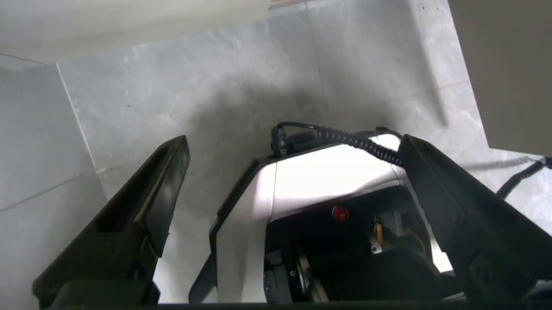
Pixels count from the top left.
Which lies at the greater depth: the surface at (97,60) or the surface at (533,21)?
surface at (97,60)

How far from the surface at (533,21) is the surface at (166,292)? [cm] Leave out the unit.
93.2

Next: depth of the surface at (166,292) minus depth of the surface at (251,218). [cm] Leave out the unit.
27.0

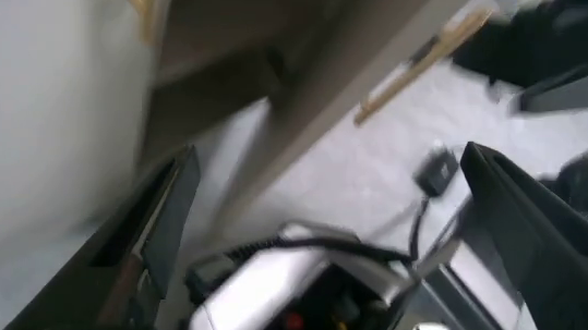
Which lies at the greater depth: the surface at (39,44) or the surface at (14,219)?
surface at (14,219)

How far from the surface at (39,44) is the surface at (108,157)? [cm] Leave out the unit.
26.9

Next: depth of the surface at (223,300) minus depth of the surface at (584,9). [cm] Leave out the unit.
24.7

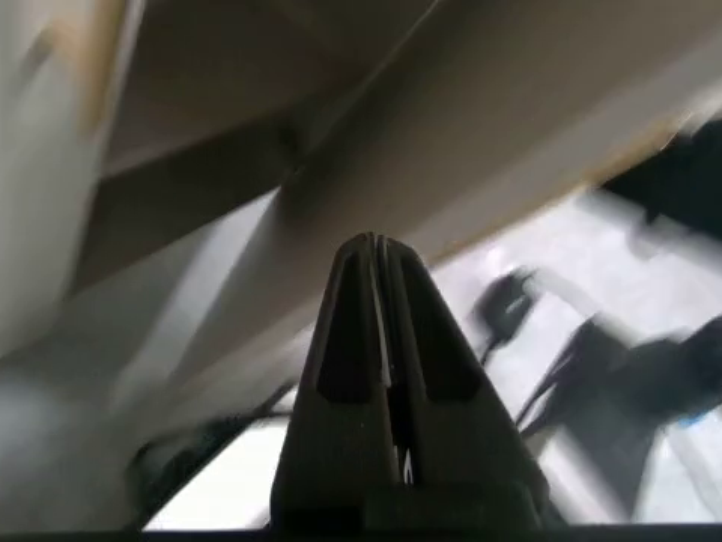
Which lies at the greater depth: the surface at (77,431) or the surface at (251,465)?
surface at (77,431)

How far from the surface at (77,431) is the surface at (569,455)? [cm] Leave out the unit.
58.1

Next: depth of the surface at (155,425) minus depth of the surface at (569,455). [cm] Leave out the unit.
17.4

